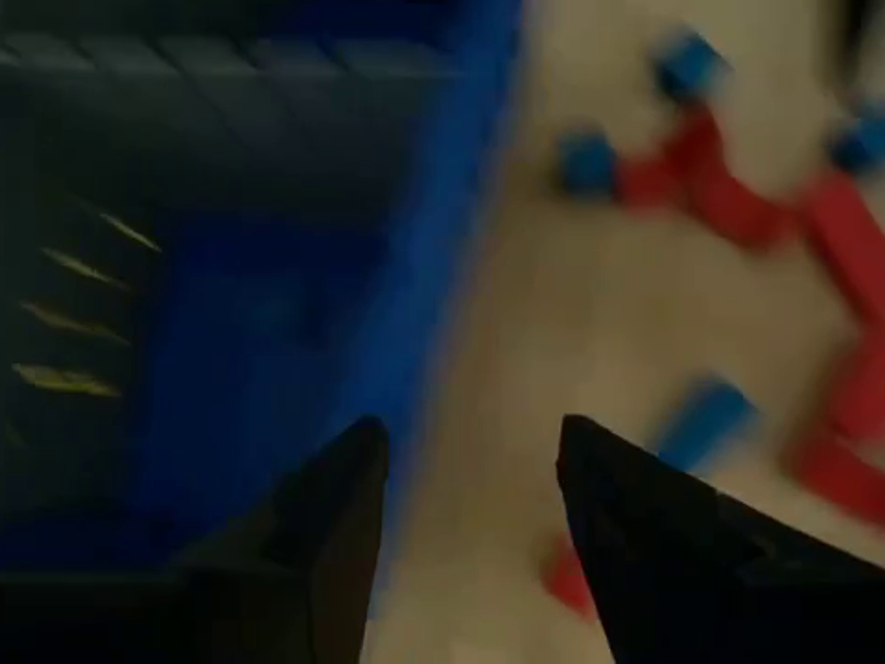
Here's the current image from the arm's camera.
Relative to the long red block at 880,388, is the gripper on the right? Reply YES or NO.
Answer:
NO.
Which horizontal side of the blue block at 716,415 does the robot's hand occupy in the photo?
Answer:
Left.
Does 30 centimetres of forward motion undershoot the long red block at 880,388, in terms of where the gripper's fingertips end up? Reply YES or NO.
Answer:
NO.
